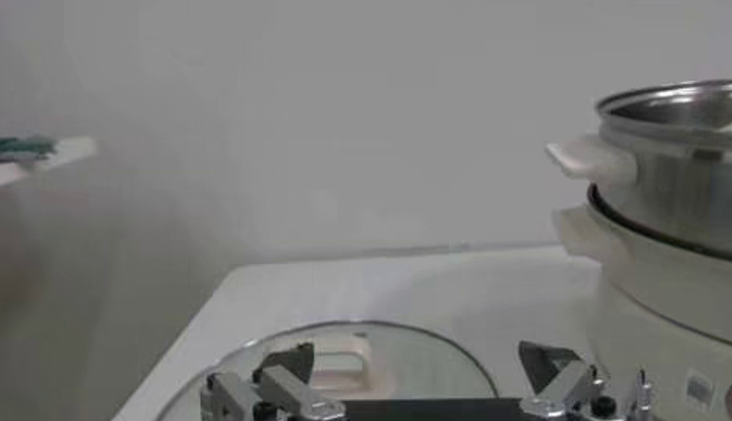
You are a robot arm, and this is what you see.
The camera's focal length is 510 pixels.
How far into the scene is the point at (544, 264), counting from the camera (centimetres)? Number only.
63
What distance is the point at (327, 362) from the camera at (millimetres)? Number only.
382
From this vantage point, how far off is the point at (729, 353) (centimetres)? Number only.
29
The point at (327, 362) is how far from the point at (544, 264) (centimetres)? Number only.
36
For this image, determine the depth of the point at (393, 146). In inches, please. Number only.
26
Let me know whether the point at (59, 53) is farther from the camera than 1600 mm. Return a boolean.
False
